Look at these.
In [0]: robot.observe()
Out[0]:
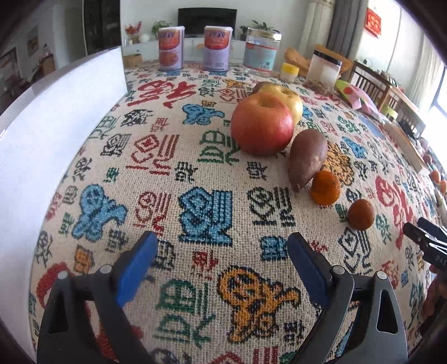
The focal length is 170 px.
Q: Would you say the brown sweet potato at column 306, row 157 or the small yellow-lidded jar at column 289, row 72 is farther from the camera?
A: The small yellow-lidded jar.
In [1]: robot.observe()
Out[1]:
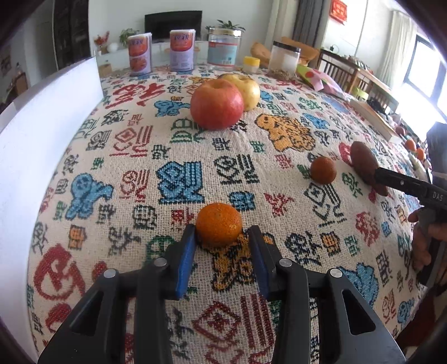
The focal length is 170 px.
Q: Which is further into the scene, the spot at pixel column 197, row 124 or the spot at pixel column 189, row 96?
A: The spot at pixel column 189, row 96 is the farther one.
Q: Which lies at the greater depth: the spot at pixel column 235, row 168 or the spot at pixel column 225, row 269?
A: The spot at pixel column 235, row 168 is further.
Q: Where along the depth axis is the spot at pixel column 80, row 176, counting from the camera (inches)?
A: Depth: 5.7 inches.
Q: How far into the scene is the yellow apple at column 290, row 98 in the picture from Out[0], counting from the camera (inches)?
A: 7.2 inches or so.
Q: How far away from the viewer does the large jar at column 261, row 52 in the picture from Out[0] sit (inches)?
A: It's roughly 12.2 inches from the lens.
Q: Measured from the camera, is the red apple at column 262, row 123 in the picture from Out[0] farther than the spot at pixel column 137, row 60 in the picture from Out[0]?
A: no
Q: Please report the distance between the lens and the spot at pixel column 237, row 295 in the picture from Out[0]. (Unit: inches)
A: 3.9 inches, roughly.
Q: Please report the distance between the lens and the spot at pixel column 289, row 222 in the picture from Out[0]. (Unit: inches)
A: Roughly 5.3 inches from the viewpoint.
